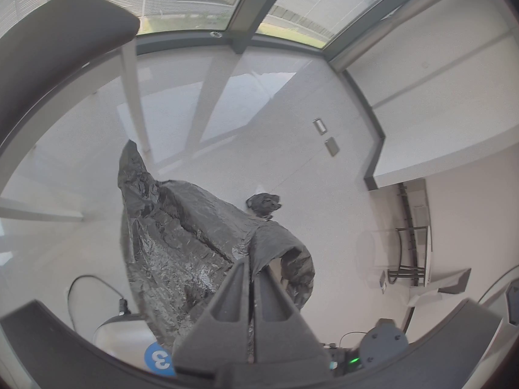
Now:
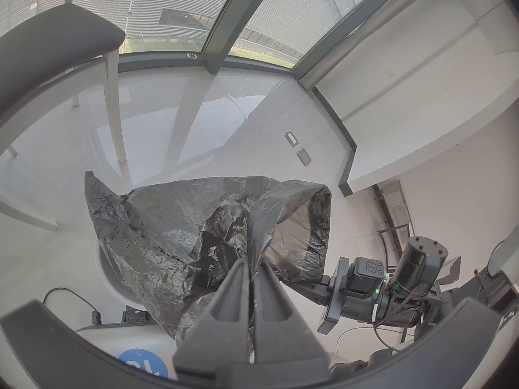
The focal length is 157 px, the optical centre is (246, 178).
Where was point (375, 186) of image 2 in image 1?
[400, 183]
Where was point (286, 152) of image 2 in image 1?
[313, 141]
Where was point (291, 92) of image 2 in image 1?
[321, 74]
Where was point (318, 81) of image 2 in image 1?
[349, 64]
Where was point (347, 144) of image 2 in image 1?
[376, 134]
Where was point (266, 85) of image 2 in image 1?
[294, 65]
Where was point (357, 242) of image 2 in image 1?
[374, 236]
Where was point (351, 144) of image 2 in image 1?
[380, 134]
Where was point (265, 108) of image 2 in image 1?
[294, 92]
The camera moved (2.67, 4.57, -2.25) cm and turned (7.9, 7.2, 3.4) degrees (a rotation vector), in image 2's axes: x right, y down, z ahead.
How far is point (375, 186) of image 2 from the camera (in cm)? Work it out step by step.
Same point in image 1: (400, 183)
Lens distortion: too large to triangulate
Depth ≈ 200.1 cm
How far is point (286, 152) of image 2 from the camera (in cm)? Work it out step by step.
Same point in image 1: (313, 141)
Lens distortion: small
With the camera's turn undone = (313, 141) rotated by (-7.9, -7.2, -3.4) degrees = (288, 161)
Parallax in y = 161 - 152 = 9 px, too small to triangulate
Depth ≈ 102.6 cm
